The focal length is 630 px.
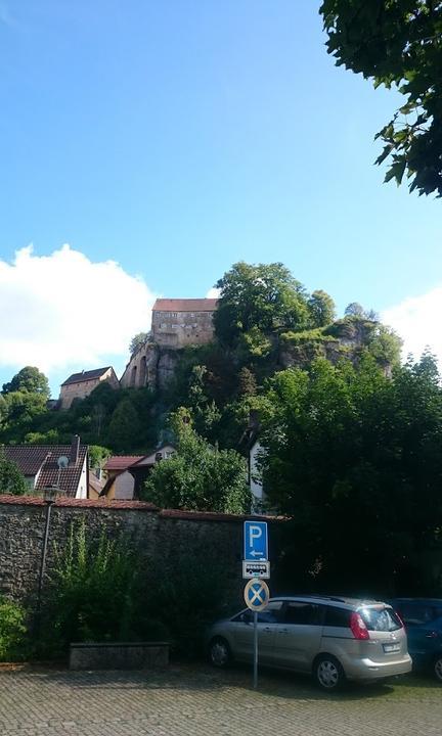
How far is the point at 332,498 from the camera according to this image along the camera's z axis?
15.4 m

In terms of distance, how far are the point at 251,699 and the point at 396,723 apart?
7.39 ft

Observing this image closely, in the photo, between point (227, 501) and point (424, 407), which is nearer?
point (424, 407)

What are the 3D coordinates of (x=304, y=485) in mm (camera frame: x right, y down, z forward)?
(2102, 2953, 15852)

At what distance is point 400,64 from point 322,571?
1318 cm

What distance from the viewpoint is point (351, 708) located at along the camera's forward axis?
9.52m

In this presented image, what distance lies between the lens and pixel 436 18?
6164mm

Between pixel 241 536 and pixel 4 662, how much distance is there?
6.32 meters

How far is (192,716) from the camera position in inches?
343

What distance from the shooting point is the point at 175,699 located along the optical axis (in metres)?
9.62

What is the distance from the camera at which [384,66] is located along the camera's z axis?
6.23m

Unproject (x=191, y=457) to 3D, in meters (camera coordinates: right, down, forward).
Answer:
(-1.23, 3.78, 26.55)

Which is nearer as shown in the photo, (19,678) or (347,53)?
(347,53)

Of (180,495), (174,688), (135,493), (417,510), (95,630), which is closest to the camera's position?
(174,688)

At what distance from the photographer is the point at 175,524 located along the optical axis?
1509 centimetres

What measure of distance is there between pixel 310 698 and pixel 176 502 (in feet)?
49.7

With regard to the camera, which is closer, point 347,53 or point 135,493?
point 347,53

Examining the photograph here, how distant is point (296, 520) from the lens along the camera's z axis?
15.4 meters

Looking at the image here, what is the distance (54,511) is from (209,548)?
12.7 feet

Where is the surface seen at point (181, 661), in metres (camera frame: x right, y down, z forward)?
(-0.79, 5.92, 12.65)

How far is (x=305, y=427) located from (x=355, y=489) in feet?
7.92

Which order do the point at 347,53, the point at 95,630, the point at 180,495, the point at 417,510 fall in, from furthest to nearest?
the point at 180,495, the point at 417,510, the point at 95,630, the point at 347,53

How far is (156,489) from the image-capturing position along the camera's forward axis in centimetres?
2597
